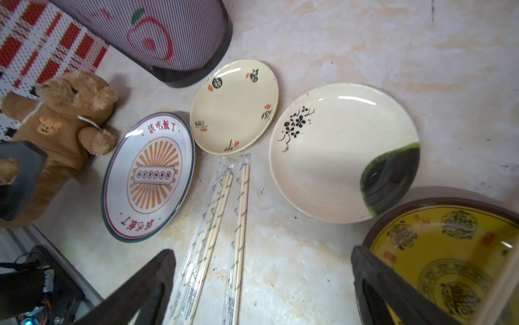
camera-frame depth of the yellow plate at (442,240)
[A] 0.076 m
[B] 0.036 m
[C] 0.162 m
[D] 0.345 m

C

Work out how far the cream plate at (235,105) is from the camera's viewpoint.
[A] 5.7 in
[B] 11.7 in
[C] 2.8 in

B

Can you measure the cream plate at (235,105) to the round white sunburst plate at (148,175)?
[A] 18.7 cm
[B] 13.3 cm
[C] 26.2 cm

A

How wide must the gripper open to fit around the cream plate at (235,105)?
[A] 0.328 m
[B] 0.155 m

B

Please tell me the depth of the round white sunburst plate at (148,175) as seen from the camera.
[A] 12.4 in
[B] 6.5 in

A

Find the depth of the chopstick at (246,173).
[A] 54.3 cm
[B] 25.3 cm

B

